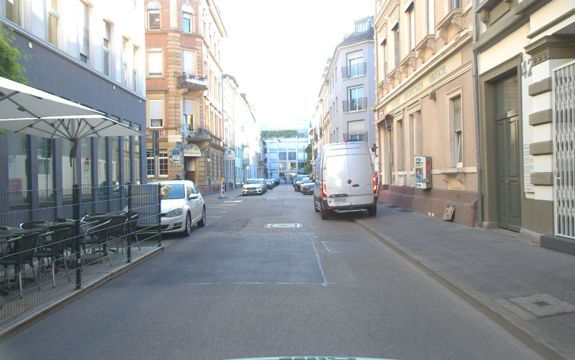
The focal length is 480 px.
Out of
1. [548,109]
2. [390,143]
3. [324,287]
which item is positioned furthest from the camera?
[390,143]

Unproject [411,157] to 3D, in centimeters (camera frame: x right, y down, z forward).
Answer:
(479, -76, 1936)

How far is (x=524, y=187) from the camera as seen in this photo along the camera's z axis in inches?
391

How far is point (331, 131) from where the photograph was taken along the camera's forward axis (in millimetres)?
51307

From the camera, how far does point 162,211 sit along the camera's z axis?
10.4 metres

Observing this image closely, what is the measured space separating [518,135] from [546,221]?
2215 millimetres

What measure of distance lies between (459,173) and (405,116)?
6.94 meters

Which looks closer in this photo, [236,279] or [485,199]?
[236,279]

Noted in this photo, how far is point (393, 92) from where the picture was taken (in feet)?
68.6

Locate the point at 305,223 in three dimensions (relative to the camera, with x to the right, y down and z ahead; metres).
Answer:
(0.44, 1.46, 16.08)

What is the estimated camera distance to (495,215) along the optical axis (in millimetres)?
11391

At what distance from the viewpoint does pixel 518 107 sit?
1017 cm

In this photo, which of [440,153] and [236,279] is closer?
[236,279]

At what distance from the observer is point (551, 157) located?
8614mm

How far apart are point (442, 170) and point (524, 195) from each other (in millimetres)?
4646

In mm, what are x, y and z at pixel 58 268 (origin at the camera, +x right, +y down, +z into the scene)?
(-3597, 1344, 7456)

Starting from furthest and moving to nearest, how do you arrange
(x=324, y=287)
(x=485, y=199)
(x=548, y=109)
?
(x=485, y=199)
(x=548, y=109)
(x=324, y=287)

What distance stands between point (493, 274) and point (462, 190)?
22.4ft

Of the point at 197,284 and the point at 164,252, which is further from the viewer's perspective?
the point at 164,252

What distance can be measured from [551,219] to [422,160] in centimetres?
781

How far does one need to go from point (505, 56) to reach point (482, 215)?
3630 mm

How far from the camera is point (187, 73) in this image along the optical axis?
39.7m

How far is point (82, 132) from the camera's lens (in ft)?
31.4
